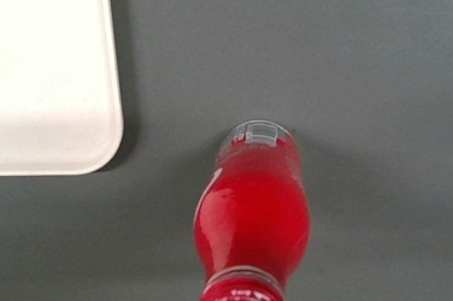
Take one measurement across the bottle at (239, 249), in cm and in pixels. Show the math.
Physical span ≈ 4.6 cm
Endpoints: (196, 249), (306, 249)
Apparent span = 306 - 196 = 110 px
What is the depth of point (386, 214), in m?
0.320
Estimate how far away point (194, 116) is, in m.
0.297
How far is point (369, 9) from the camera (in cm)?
27.8
